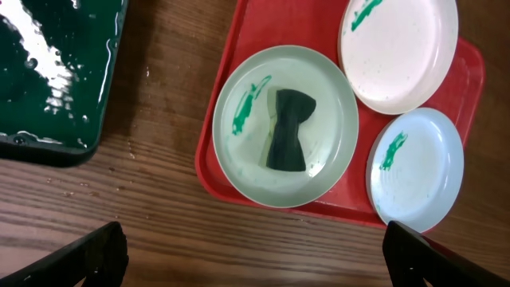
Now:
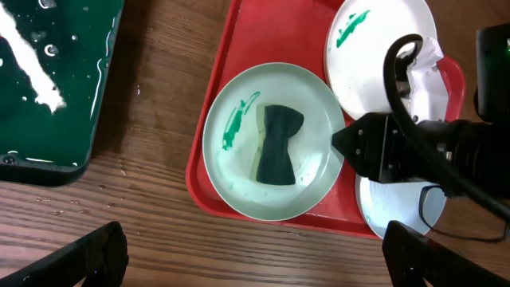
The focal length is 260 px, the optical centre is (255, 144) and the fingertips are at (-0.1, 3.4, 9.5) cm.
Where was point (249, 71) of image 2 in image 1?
[261, 54]
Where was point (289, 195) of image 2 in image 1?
[299, 182]
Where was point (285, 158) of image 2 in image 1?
[295, 144]
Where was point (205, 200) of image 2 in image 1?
[214, 185]
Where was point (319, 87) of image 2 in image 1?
[332, 72]
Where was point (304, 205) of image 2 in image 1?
[314, 192]
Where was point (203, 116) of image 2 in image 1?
[213, 100]
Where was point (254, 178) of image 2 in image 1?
[264, 164]
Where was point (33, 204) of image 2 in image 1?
[44, 185]
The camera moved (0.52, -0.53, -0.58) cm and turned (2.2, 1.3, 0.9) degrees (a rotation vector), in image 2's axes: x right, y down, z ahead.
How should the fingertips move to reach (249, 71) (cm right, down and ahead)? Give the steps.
Match in image 1: (261, 54)
Lens distortion: small
Without the rotation = (261, 54) rotated by (-2.2, -1.3, -0.9) degrees = (254, 65)
Disparity in y = 65 − 71 = -6 px, too small to triangulate
Depth by eye ≈ 28.9 cm
Right of the camera = (x − centre x) × depth / focal length = (249 − 255) × 28.9 / 260 = -0.7 cm
Down from the camera = (y − centre y) × depth / focal length = (71 − 144) × 28.9 / 260 = -8.1 cm
From the fingertips = (right, down, depth) − fingertips = (-0.7, -8.1, 28.9) − (-0.1, 3.4, 9.5) = (-0.6, -11.5, 19.4) cm
Would closing now pinch that exact spot? no
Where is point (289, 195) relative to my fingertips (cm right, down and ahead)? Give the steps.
Match in image 1: (299, 182)
Lens distortion: small
Without the rotation = (299, 182) rotated by (-2.2, -1.3, -0.9) degrees = (294, 191)
Disparity in x = 294 − 289 = 5 px, too small to triangulate
Depth by eye ≈ 33.1 cm
Right of the camera = (x − centre x) × depth / focal length = (289 − 255) × 33.1 / 260 = 4.3 cm
Down from the camera = (y − centre y) × depth / focal length = (195 − 144) × 33.1 / 260 = 6.5 cm
From the fingertips = (right, down, depth) − fingertips = (4.3, 6.5, 33.1) − (-0.1, 3.4, 9.5) = (4.4, 3.1, 23.6) cm
Would closing now pinch that exact spot? no
